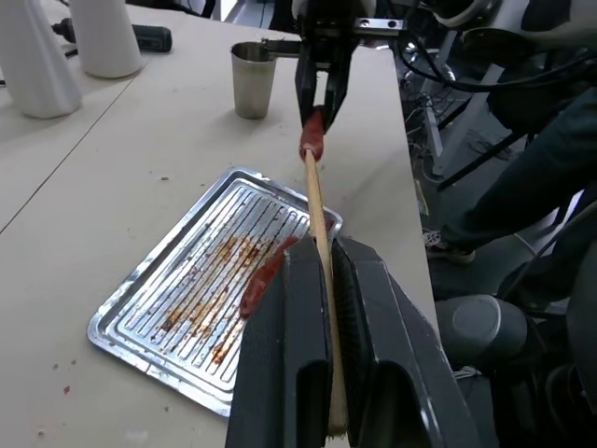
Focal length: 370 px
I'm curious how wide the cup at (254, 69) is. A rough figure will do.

Somewhere near 5 centimeters.

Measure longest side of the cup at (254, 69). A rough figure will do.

Around 10 centimeters, longest side.

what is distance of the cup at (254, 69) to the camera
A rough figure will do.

44 centimeters.

